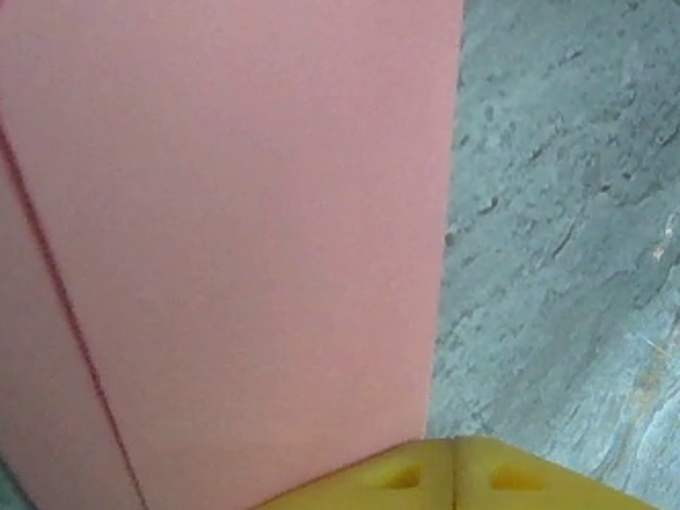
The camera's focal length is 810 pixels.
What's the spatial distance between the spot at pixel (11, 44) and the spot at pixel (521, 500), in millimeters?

About 57 mm

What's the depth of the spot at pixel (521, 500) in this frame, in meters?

About 0.075 m

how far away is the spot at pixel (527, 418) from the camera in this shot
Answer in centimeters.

About 11.7 cm

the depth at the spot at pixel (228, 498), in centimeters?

About 7.7 cm

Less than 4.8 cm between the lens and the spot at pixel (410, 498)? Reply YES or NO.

NO

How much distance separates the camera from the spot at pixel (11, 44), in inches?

About 2.0 in

